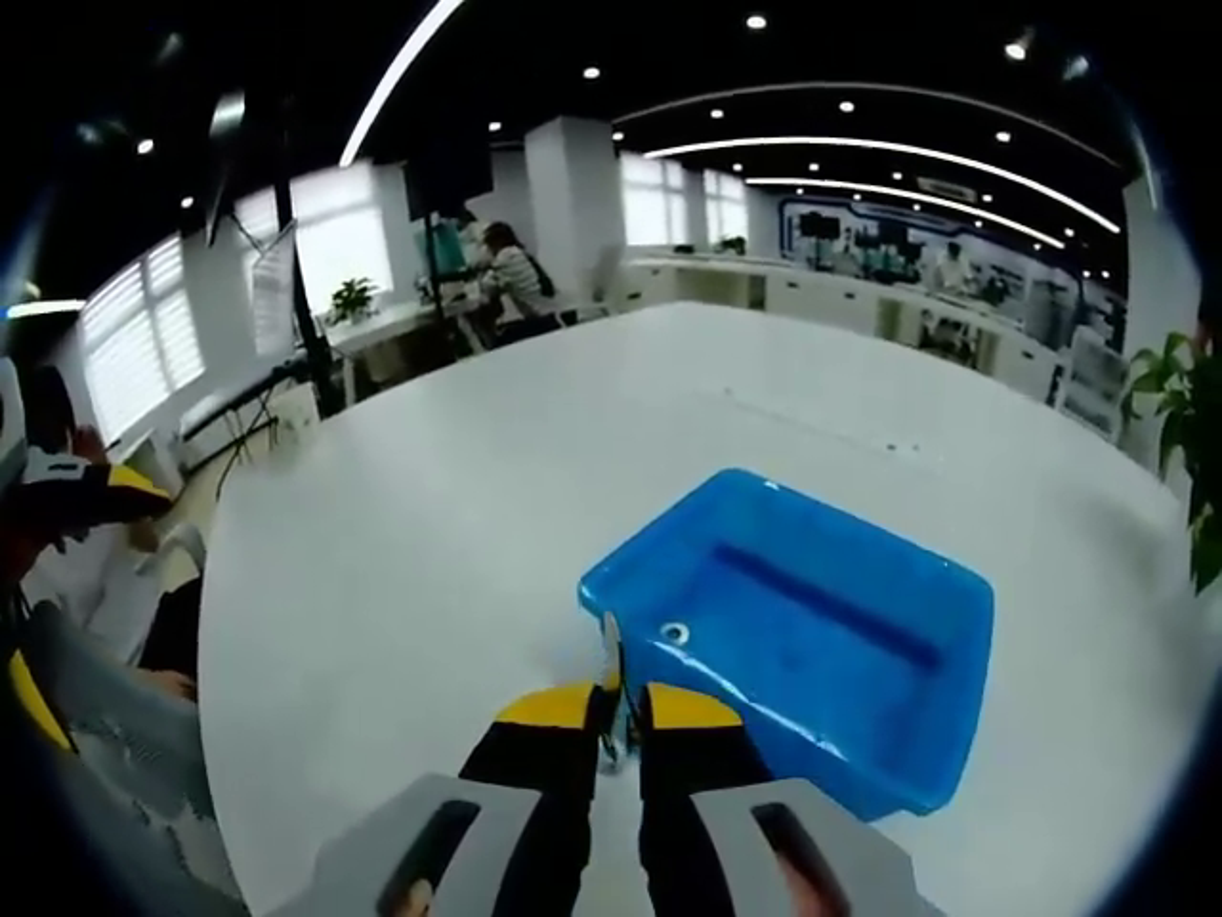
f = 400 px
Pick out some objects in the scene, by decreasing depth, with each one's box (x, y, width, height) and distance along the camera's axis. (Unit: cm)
black monitor: [800, 212, 40, 29], 385.5 cm
black monitor: [878, 220, 31, 26], 336.1 cm
white desk: [617, 256, 447, 145], 325.7 cm
green potted plant: [330, 277, 44, 46], 215.9 cm
white desk: [327, 300, 148, 107], 151.7 cm
small white ring: [661, 621, 28, 25], 19.5 cm
blue plastic tray: [579, 470, 414, 350], 16.8 cm

